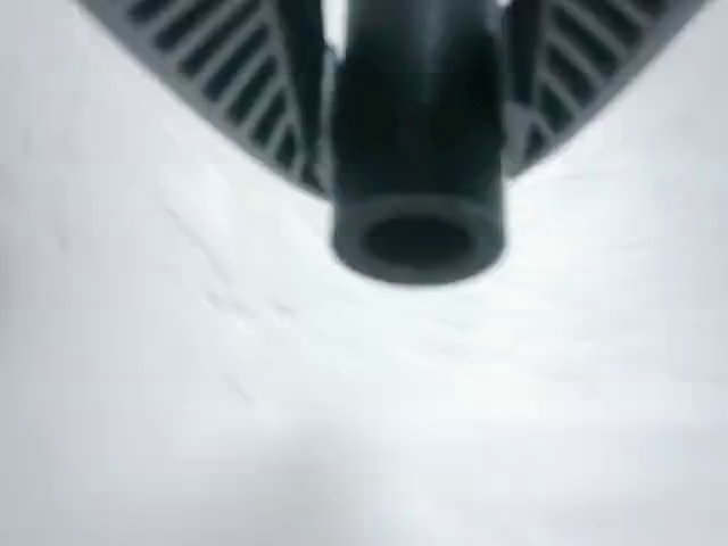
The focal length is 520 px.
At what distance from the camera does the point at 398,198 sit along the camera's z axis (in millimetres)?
101

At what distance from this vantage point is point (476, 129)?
4.16 inches

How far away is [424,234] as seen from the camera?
0.118m

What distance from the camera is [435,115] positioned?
4.08 inches

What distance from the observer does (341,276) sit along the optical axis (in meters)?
0.209

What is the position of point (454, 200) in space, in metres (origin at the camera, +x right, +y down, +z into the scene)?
(0.019, -0.013, 0.101)

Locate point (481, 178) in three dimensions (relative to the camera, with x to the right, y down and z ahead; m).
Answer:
(0.025, -0.018, 0.105)

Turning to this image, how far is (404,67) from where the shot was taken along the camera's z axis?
0.107m

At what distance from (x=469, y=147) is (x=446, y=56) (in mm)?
20

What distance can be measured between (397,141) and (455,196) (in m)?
0.016

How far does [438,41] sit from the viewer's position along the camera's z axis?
4.22 inches

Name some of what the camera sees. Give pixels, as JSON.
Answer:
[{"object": "sleeve", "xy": [418, 205]}]

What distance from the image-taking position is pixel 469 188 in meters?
0.102
